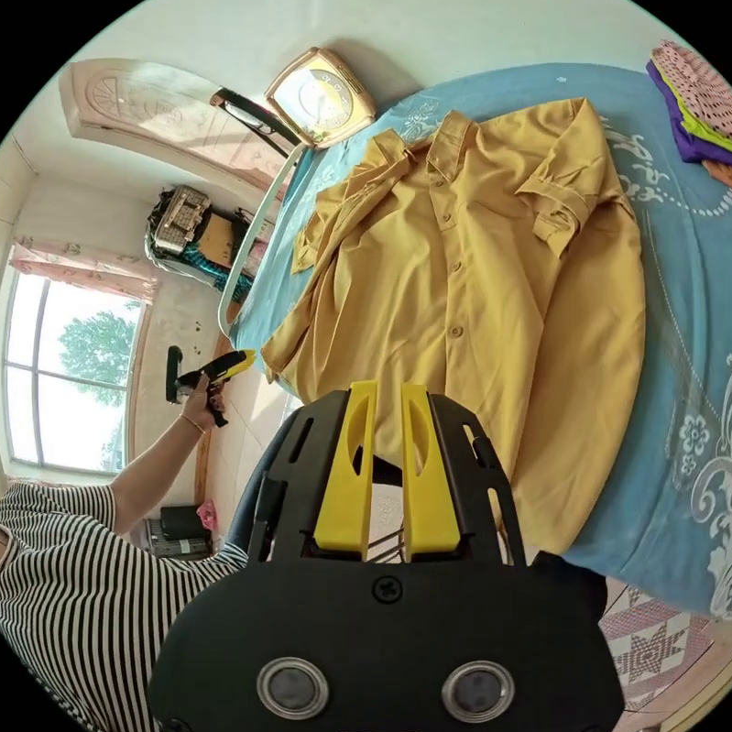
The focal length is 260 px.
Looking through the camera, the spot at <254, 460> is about 172.9 cm away.
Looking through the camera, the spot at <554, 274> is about 20.4 cm away.
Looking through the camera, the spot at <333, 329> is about 43.8 cm away.
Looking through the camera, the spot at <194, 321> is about 230.2 cm away.
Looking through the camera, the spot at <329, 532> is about 5.7 cm away.
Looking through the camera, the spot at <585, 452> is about 15.4 cm away.
